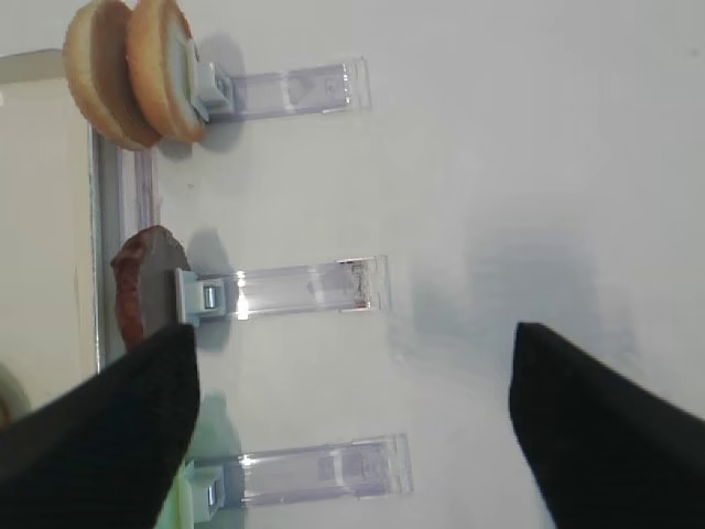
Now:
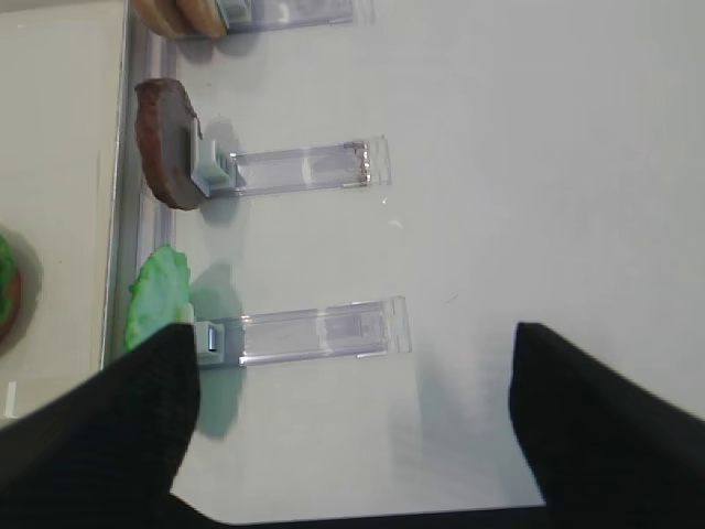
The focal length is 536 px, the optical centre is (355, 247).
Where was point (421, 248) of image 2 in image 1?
[423, 380]
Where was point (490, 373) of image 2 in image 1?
[491, 514]
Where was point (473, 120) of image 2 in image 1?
[479, 234]
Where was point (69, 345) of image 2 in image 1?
hidden
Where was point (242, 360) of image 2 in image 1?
[244, 501]
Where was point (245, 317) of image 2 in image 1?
[244, 456]
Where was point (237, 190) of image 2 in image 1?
[228, 315]
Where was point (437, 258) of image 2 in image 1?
[440, 391]
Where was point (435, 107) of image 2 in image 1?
[439, 217]
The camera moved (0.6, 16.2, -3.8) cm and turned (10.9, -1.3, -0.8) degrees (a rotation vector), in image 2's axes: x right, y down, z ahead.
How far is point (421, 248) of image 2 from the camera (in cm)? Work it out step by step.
Match in image 1: (423, 380)
Lens distortion: small
Corrected for the turn = (423, 380) rotated by (-10.9, 1.3, 0.8) degrees = (438, 497)
Shift in y = 497 − 248 = 249 px
Pixels from centre = 497 − 247 = 250 px
Depth = (focal length × move down − pixels from centre × move ahead) ÷ shift = (536 × 16.2 − 250 × (-3.8)) ÷ 249 = (8683.2 − (-950)) ÷ 249 = 9633.2 ÷ 249 = 38.7 cm
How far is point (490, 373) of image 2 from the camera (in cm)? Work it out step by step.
Match in image 1: (491, 514)
Lens distortion: small
Corrected for the turn = (491, 514) rotated by (-10.9, 1.3, 0.8) degrees = (517, 661)
Shift in y = 661 − 373 = 288 px
Pixels from centre = 661 − 247 = 414 px
Depth = (focal length × move down − pixels from centre × move ahead) ÷ shift = (536 × 16.2 − 414 × (-3.8)) ÷ 288 = (8683.2 − (-1573.2)) ÷ 288 = 10256.4 ÷ 288 = 35.6 cm
